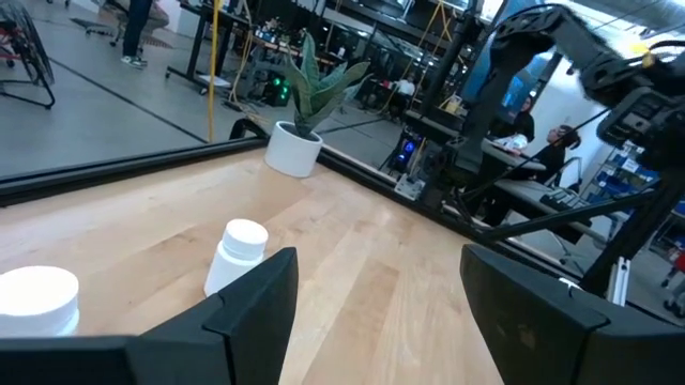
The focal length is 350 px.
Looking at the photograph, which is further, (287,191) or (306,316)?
(287,191)

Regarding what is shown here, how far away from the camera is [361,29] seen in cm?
489.6

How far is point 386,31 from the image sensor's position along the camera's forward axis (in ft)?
15.926

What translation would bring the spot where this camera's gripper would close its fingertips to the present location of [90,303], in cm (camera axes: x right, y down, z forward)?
(-20.4, 6.2, 15.1)

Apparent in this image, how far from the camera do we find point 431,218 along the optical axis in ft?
2.463

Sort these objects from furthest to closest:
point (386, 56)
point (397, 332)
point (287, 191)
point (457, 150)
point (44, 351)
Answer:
point (386, 56) → point (457, 150) → point (287, 191) → point (397, 332) → point (44, 351)

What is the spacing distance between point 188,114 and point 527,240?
10.869 ft

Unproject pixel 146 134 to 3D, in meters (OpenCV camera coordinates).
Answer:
(-1.526, -0.477, 2.637)

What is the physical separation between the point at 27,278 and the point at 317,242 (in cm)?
32.6

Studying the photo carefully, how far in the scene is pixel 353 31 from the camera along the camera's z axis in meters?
4.909

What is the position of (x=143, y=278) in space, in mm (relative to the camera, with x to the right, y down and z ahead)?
(-177, 72, 302)

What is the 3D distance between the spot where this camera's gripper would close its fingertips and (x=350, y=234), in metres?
0.429

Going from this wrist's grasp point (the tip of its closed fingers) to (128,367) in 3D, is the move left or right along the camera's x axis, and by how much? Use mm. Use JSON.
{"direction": "left", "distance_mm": 33}

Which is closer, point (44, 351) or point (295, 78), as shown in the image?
point (44, 351)

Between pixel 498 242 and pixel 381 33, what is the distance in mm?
4786

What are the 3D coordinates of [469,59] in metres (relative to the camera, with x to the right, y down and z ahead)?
(0.465, -0.514, 1.291)

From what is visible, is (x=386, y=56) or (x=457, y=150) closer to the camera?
(x=457, y=150)

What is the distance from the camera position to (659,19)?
3635 millimetres

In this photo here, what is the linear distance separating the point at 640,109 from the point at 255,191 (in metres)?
0.481

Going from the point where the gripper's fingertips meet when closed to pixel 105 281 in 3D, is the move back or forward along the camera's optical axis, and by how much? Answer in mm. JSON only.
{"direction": "forward", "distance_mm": 174}

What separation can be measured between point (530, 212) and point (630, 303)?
422mm

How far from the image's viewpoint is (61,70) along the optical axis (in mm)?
3119

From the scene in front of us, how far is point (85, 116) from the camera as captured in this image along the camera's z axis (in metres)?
2.507

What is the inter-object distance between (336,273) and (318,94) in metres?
0.321

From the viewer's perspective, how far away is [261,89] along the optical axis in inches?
189.86

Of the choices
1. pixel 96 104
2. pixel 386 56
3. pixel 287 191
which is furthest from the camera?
pixel 386 56

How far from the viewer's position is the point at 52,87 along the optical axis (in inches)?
106.99
